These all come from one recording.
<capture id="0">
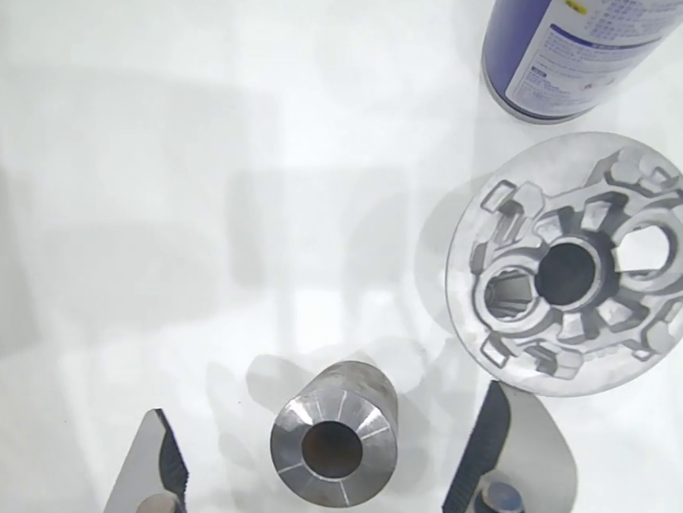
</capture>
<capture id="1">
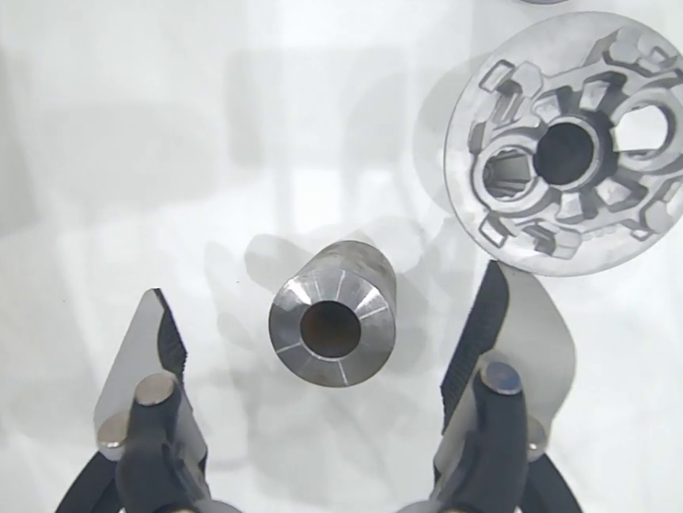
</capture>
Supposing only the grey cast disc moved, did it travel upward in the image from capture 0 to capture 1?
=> yes
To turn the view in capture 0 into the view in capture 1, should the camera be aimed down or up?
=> down
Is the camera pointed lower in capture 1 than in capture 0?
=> yes
